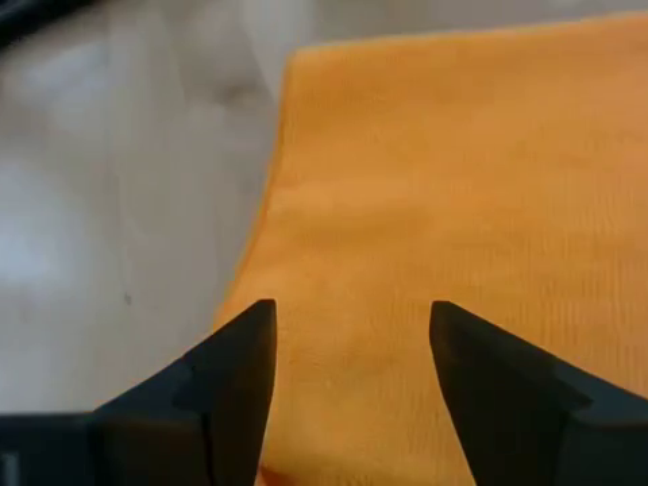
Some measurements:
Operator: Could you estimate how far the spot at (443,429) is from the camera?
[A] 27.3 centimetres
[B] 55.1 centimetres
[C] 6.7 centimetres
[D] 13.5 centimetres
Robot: D
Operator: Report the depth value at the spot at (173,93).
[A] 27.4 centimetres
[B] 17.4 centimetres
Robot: A
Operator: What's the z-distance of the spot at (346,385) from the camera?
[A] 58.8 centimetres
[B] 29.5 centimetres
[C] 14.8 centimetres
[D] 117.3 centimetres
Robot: C
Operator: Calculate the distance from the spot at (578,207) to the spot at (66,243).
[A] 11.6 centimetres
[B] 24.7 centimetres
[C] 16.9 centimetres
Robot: B
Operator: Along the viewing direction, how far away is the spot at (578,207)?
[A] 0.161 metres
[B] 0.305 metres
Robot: A
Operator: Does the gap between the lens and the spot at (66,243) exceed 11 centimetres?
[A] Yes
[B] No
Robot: A
